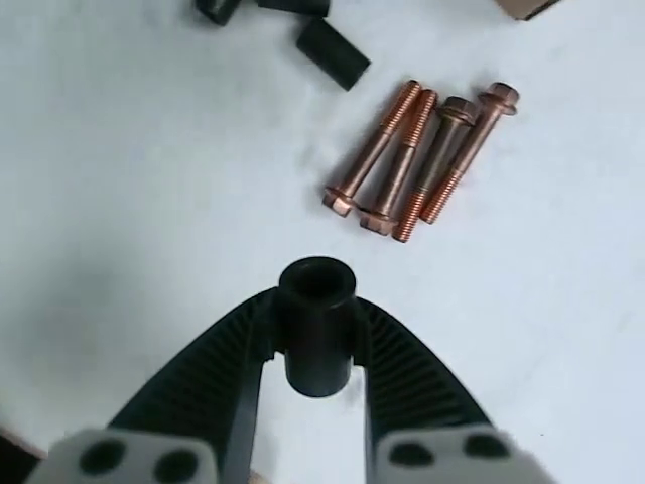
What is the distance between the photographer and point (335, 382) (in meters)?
0.14

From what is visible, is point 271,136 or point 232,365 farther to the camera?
point 271,136

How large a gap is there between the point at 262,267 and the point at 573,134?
0.17 meters

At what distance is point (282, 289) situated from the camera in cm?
12.5

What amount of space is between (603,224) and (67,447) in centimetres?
24.8

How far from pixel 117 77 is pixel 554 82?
0.21m

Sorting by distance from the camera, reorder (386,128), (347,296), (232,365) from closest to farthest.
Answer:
1. (232,365)
2. (347,296)
3. (386,128)

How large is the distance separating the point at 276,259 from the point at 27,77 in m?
0.15

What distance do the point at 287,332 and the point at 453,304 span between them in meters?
0.14

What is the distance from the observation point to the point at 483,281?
0.782 ft

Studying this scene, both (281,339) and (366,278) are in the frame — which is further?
(366,278)

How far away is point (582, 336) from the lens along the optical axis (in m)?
0.24

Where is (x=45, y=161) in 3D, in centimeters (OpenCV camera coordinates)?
(-14.0, -3.9, 22.4)

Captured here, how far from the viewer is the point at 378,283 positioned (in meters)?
0.24

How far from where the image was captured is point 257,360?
0.366 ft

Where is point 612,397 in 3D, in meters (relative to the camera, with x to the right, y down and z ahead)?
(0.151, 0.083, 0.244)

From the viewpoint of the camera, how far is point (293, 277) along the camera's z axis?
0.13 metres

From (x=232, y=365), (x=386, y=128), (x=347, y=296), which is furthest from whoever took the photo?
(x=386, y=128)

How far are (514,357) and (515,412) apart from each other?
0.03 meters

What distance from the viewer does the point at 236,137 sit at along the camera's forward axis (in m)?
0.23

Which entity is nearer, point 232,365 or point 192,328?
point 232,365

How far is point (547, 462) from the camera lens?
0.813 feet

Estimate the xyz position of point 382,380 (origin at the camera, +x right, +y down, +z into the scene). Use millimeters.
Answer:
(11, 30, 99)
